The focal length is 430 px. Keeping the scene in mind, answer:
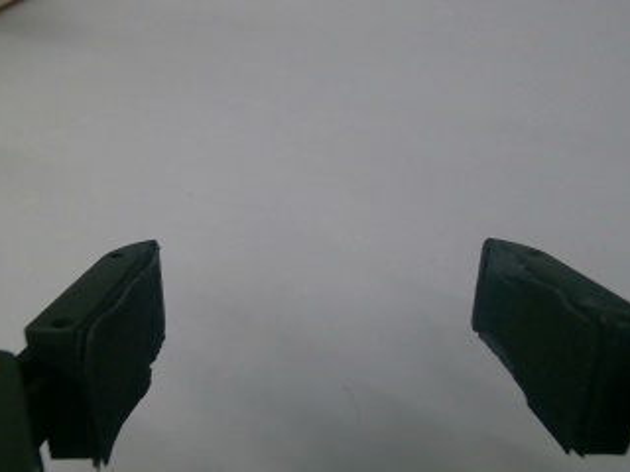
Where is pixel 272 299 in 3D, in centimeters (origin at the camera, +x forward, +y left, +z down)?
(14.7, 1.5, 2.2)

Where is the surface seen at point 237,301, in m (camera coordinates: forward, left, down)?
(0.147, 0.027, 0.023)

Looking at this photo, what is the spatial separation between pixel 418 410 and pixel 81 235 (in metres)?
0.142

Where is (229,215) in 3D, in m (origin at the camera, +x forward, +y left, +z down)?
(0.174, 0.035, -0.008)

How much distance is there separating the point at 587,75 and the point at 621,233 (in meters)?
0.111

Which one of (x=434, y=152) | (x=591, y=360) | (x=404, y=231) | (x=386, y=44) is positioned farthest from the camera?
(x=386, y=44)

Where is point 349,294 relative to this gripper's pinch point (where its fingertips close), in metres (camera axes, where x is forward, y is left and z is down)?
(0.036, -0.011, 0.013)

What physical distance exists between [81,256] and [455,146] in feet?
0.544

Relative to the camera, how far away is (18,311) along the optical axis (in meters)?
0.145

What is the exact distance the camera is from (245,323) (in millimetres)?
141

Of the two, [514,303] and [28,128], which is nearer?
[514,303]

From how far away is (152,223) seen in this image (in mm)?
172

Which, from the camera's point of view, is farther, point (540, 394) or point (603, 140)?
point (603, 140)

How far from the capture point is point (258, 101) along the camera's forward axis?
22.7 cm

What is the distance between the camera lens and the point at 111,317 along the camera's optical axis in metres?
0.068

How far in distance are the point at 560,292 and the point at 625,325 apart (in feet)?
0.035

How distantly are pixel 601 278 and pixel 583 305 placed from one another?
9.7 centimetres

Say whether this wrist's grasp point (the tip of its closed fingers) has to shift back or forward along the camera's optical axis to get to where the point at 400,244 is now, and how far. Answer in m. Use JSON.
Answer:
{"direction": "forward", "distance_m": 0.049}

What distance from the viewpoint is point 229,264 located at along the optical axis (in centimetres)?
15.7

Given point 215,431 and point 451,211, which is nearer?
point 215,431

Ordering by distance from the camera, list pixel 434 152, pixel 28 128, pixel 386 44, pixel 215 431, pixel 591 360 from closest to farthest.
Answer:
pixel 591 360
pixel 215 431
pixel 434 152
pixel 28 128
pixel 386 44

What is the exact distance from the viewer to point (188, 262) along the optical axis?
0.159 metres

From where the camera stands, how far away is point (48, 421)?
62 mm

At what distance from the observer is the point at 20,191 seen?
0.612 ft

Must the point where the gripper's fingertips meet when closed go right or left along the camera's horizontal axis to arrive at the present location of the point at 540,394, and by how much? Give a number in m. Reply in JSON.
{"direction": "right", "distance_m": 0.040}

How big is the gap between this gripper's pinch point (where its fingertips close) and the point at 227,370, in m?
0.048

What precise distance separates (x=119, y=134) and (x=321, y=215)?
0.119 m
